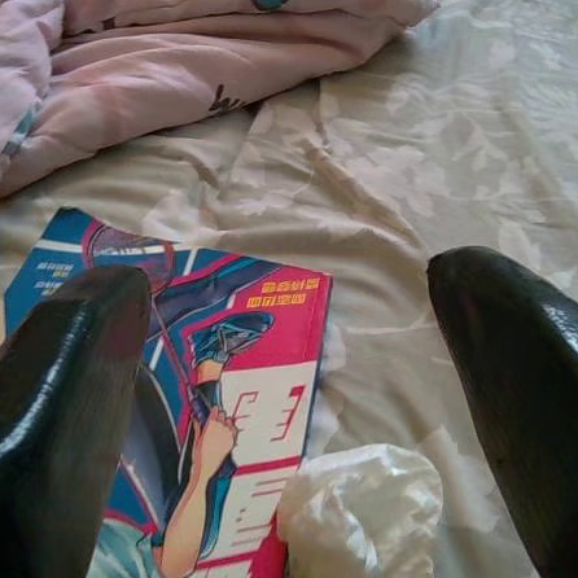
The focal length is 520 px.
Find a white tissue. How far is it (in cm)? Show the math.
Pixel: (360, 509)
Edge pixels: (277, 511), (441, 511)
Apparent size = 441 - 277 = 164 px
Real size: about 5.8 cm
Distance = focal length * real size / apparent size = 520 * 5.8 / 164 = 18.4 cm
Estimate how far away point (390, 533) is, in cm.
18.1
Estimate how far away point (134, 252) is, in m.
0.27
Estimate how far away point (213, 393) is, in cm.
22.4
